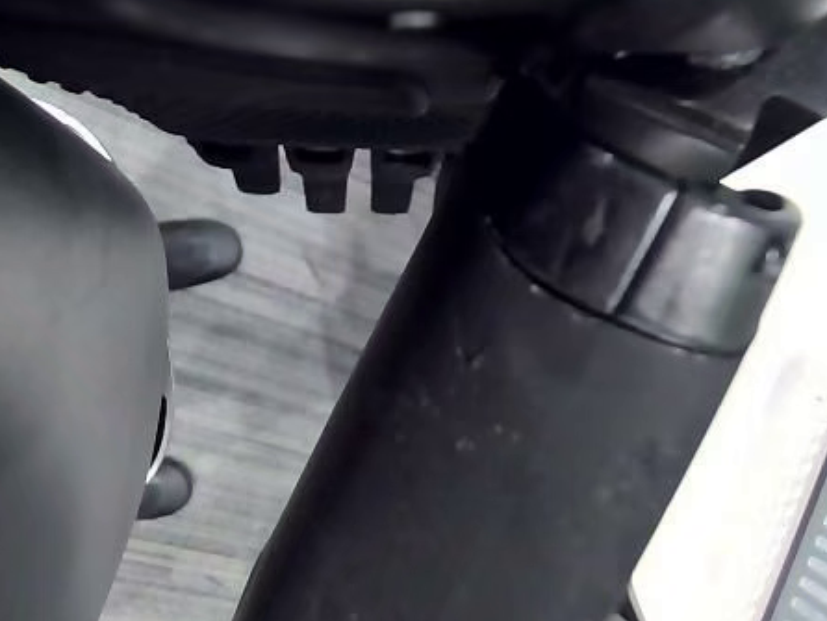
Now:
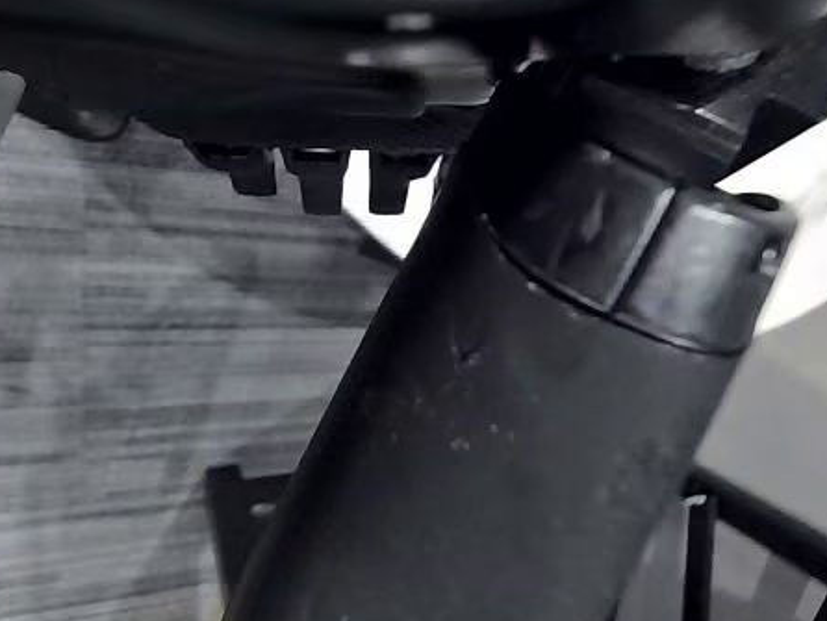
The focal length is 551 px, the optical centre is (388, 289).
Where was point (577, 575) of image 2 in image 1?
on the gripper
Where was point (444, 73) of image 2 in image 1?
on the gripper
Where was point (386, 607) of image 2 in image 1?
moved
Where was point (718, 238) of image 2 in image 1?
moved
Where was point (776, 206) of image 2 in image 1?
on the gripper
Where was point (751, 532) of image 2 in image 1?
out of view
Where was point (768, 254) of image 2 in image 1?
on the gripper
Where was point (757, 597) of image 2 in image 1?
out of view
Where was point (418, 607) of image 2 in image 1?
moved
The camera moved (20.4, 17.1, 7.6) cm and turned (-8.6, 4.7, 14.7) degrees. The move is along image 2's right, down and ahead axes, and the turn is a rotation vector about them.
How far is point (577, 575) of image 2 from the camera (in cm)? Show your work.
Match in image 1: it moves with the camera, so can't triangulate
Depth by eye ≈ 5.5 cm
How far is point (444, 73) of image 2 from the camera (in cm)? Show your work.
Match in image 1: it moves with the camera, so can't triangulate
Depth by eye ≈ 5.2 cm
